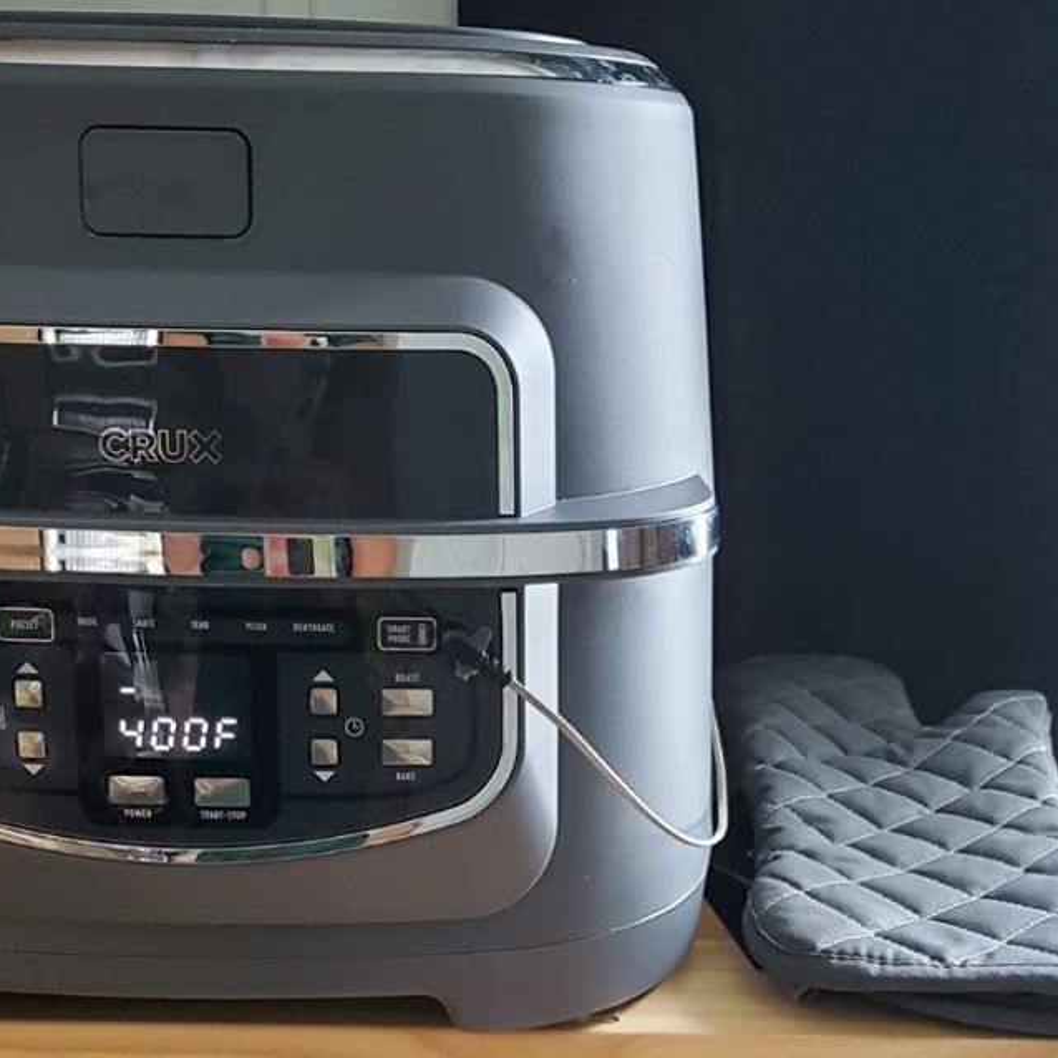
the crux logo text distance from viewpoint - 28.9 inches
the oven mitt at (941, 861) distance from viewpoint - 34.0 inches
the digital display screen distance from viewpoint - 30.2 inches
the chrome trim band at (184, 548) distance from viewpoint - 28.6 inches
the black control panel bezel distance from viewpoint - 29.9 inches
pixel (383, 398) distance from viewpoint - 28.9 inches
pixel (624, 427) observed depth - 29.7 inches
